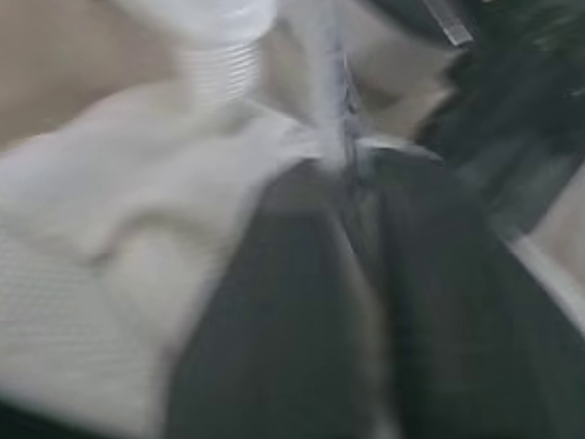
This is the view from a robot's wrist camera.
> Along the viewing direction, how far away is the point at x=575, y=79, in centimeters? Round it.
19
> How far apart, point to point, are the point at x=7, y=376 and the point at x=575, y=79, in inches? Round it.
6
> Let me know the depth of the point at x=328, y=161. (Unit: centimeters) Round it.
9
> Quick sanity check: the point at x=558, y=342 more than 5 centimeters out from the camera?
Yep.
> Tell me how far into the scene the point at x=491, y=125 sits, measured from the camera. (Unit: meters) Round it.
0.20
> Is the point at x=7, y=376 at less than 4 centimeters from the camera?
Nope.
